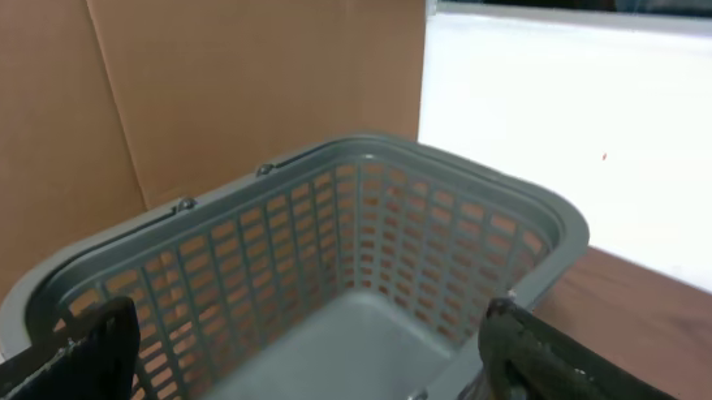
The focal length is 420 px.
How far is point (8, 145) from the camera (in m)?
0.408
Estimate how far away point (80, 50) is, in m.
0.425
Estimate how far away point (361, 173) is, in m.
0.542
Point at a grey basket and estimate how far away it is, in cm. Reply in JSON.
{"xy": [310, 279], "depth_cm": 56.2}
